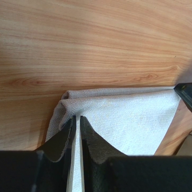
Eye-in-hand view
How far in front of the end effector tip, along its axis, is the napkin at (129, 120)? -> I'd say 3.6 cm.
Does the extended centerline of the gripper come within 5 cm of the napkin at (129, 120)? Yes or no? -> No
